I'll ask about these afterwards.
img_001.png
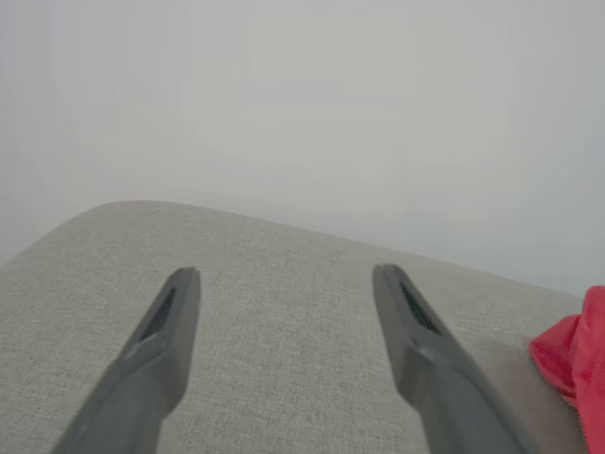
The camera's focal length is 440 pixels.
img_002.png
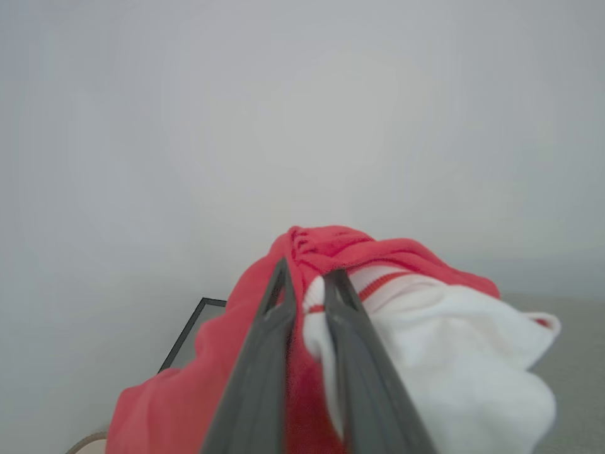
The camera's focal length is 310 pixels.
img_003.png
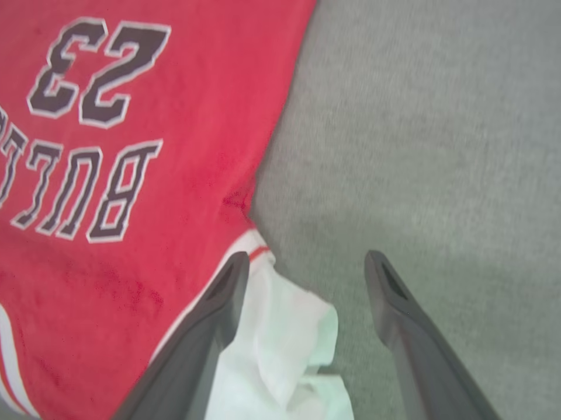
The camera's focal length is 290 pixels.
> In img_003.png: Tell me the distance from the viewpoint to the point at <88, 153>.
Its depth is about 204mm.
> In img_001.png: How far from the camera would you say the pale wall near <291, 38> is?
Roughly 513mm.
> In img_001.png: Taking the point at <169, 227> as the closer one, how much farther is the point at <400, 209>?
162mm more distance.
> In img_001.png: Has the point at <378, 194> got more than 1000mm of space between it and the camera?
Nope.
